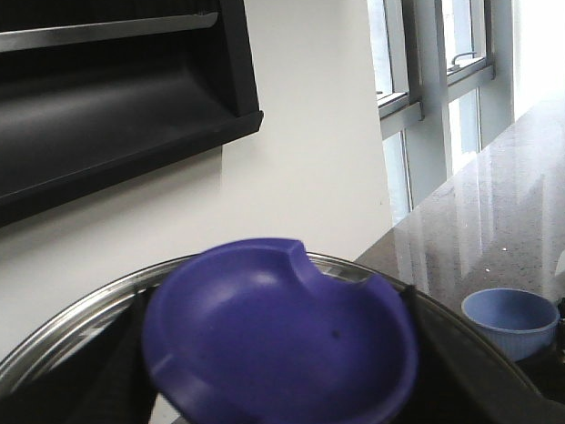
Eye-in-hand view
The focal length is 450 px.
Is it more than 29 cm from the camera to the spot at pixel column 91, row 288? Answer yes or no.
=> yes
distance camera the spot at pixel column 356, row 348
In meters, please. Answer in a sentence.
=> The camera is separated from the spot at pixel column 356, row 348 by 0.092 m.
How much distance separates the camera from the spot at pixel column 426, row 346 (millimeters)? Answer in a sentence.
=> Along the camera's viewing axis, the spot at pixel column 426, row 346 is 86 mm out.
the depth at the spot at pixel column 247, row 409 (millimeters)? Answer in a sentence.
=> The spot at pixel column 247, row 409 lies at roughly 81 mm from the camera.
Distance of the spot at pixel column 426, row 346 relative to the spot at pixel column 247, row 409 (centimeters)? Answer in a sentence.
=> The distance separating the spot at pixel column 247, row 409 and the spot at pixel column 426, row 346 is roughly 3.5 cm.
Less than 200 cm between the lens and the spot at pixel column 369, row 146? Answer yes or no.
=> yes
